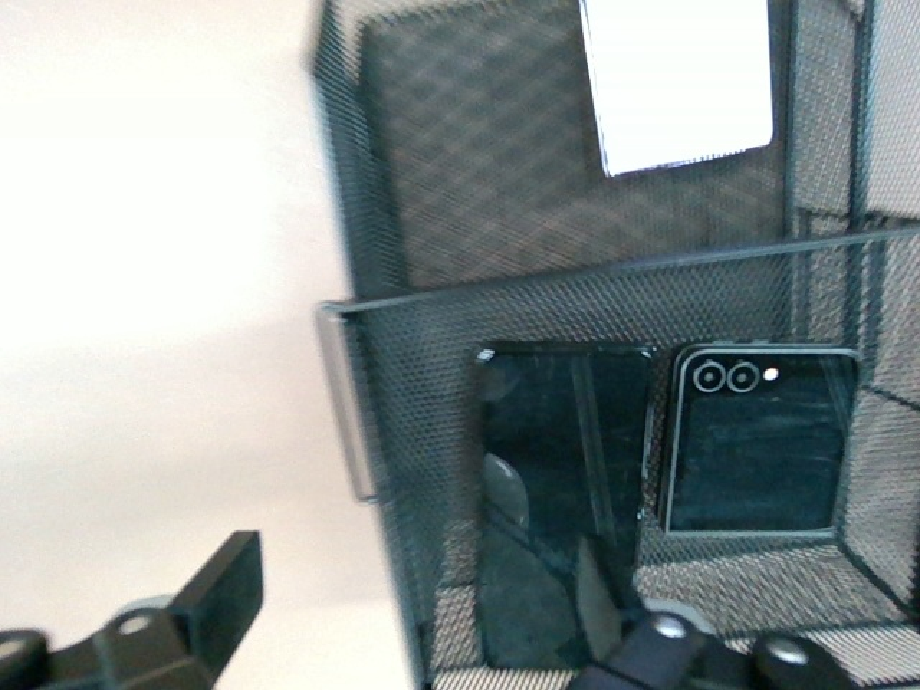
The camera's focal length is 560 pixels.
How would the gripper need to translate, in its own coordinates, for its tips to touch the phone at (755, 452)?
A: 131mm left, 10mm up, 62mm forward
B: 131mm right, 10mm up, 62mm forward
B
